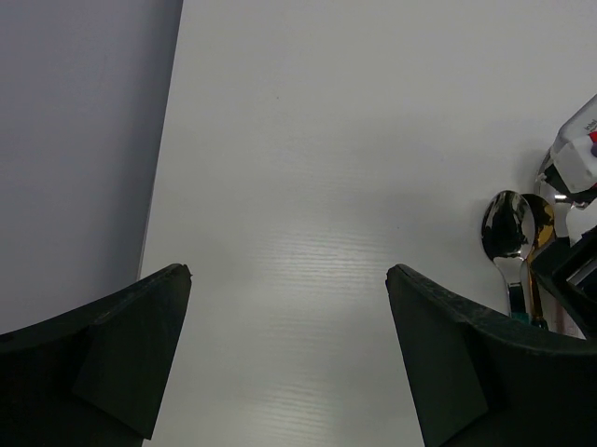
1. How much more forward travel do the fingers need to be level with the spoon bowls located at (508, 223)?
10.1 cm
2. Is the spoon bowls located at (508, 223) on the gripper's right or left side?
right
